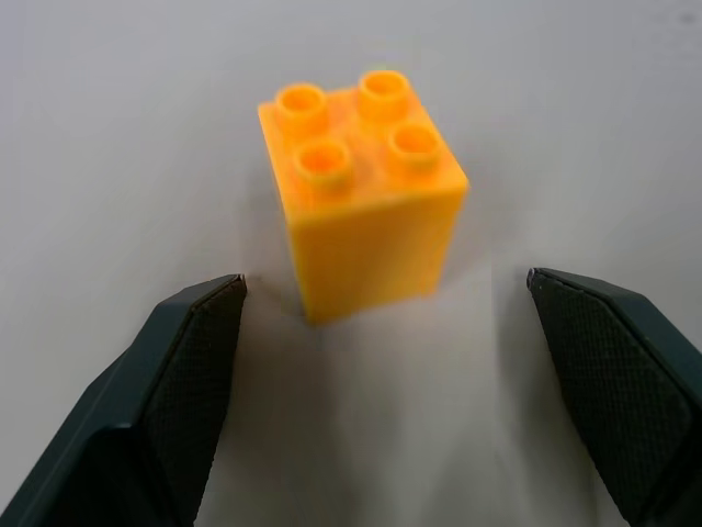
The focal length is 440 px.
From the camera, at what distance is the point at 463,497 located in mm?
83

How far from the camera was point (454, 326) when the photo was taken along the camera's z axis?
0.341 ft

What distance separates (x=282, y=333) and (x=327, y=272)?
0.025 m

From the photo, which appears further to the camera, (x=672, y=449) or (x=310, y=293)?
(x=310, y=293)

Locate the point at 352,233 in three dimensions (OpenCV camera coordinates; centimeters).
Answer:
(0.0, -0.6, 8.1)

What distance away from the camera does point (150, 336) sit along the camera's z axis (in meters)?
0.066

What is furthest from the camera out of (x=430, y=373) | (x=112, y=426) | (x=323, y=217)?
(x=430, y=373)

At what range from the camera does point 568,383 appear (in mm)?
85

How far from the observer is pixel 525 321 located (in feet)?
0.345

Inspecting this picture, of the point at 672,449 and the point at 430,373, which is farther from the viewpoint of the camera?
the point at 430,373

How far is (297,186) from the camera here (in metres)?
0.078

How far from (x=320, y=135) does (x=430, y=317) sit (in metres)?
0.050

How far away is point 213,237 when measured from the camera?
0.378 ft

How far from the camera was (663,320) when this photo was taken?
6.7cm

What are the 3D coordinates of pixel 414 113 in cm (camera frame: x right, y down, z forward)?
(1.3, -3.0, 8.8)

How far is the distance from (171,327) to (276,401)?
0.035 meters
